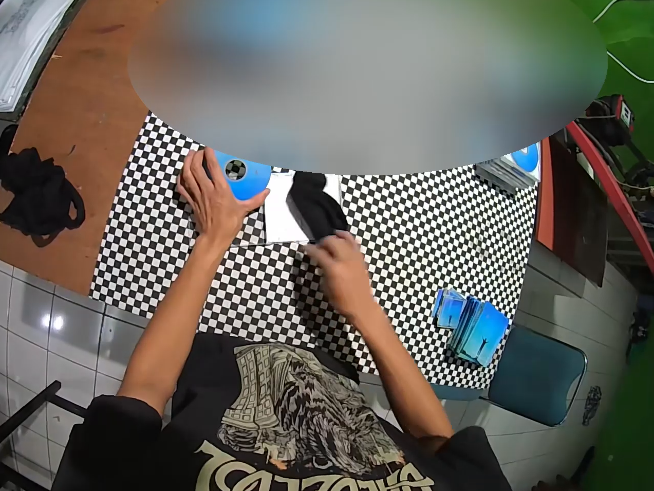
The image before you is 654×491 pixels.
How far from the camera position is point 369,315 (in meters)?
0.459

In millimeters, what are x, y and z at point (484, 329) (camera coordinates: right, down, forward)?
(349, 173, 613)

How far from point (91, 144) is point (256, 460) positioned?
57.7 centimetres

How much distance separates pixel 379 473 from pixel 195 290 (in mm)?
339

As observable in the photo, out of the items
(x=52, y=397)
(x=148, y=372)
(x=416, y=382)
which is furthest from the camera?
(x=52, y=397)

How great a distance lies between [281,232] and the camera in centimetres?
54.4

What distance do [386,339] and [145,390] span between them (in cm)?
33.6

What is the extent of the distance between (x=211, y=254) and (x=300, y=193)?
18.4 centimetres

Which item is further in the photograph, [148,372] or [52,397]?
[52,397]

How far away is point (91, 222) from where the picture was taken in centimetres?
44.5

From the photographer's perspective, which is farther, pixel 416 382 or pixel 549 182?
pixel 549 182

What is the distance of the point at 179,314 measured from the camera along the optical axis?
386 mm

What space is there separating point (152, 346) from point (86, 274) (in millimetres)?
247

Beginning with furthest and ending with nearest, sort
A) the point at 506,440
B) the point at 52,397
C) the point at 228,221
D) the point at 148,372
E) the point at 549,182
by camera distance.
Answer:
the point at 506,440 → the point at 52,397 → the point at 549,182 → the point at 228,221 → the point at 148,372

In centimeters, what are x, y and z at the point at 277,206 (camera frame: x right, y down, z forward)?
(-8.5, -6.8, 54.0)

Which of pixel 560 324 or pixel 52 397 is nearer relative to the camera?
pixel 52 397

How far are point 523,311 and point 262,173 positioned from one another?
6.286 ft

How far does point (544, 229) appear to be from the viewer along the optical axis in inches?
32.55

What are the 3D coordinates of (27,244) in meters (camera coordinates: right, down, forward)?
(-0.562, -0.013, 0.398)

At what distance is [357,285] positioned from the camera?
18.05 inches

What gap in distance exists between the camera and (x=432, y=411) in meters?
0.412

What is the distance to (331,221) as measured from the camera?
54.6cm

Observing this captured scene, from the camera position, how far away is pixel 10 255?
1.261 feet
